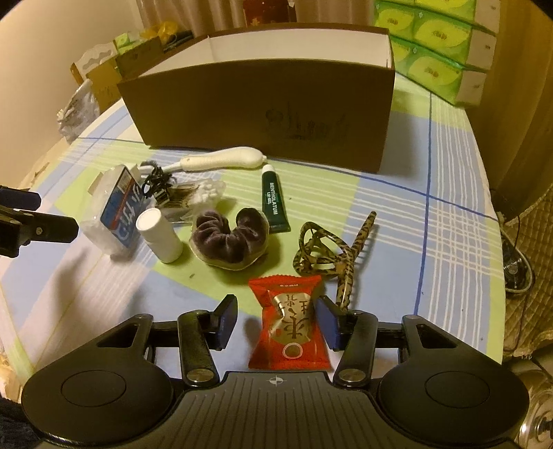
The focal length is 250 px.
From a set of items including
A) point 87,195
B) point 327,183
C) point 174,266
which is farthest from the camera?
point 87,195

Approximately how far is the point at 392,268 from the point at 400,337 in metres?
0.120

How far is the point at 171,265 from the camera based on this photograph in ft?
0.719

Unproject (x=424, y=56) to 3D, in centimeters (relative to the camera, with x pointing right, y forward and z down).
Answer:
(26.3, 30.9, -32.2)

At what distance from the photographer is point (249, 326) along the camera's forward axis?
0.591ft

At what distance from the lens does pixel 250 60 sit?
7.34 inches

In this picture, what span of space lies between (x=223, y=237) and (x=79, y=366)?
0.450 ft

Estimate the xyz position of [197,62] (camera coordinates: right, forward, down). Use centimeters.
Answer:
(-13.6, 36.1, -31.1)

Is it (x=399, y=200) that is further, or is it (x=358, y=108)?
(x=399, y=200)

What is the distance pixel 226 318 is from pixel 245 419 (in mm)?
64

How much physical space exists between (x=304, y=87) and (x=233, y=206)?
0.427ft

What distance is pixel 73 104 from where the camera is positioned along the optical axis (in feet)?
2.529

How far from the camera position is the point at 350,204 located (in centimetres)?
22.9

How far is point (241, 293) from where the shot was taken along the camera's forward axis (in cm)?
19.6

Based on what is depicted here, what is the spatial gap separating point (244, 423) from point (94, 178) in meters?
0.426

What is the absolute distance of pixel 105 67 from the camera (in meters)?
0.793

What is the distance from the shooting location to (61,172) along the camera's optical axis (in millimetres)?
360

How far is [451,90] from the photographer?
0.298m

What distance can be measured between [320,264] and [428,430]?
14.0 centimetres

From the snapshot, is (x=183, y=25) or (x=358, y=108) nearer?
(x=358, y=108)

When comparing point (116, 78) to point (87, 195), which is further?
point (116, 78)

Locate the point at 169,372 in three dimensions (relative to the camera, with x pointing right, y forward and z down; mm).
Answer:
(-75, 158, 96)

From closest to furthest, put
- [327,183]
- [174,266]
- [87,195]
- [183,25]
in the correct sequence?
[174,266] < [327,183] < [87,195] < [183,25]
